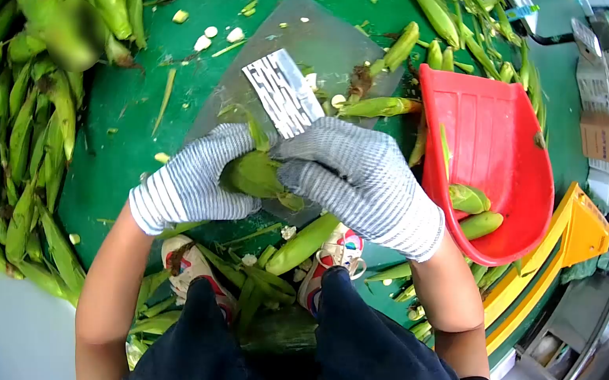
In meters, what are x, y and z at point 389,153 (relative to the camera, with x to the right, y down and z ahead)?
(0.052, -0.022, 0.140)

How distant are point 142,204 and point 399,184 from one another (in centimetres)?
20.8

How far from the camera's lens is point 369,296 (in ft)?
1.736

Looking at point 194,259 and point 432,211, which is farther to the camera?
point 194,259

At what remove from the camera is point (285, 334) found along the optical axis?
0.435m

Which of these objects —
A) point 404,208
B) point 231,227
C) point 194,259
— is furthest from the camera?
point 231,227

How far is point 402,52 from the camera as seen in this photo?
17.28 inches

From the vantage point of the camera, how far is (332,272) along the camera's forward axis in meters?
0.368

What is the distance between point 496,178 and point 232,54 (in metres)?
0.799

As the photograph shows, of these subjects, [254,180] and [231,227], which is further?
[231,227]

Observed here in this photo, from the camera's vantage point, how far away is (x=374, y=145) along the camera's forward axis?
0.141 meters

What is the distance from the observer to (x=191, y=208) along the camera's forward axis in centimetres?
19.6

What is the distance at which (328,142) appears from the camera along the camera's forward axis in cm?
14.7

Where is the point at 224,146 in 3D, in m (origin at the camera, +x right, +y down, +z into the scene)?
(-0.069, -0.038, 0.199)

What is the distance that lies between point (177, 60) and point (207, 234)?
0.362 m

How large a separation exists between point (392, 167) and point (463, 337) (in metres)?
0.252

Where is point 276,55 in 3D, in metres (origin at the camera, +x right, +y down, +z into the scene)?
(-0.052, -0.258, 0.413)

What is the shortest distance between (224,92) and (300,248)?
1.076 ft

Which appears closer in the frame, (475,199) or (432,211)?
(432,211)

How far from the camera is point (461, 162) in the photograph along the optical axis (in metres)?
0.545

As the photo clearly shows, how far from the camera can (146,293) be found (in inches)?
16.23

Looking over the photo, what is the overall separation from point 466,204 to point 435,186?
0.520 feet

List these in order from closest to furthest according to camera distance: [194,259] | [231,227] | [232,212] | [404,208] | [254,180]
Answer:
[404,208], [254,180], [232,212], [194,259], [231,227]
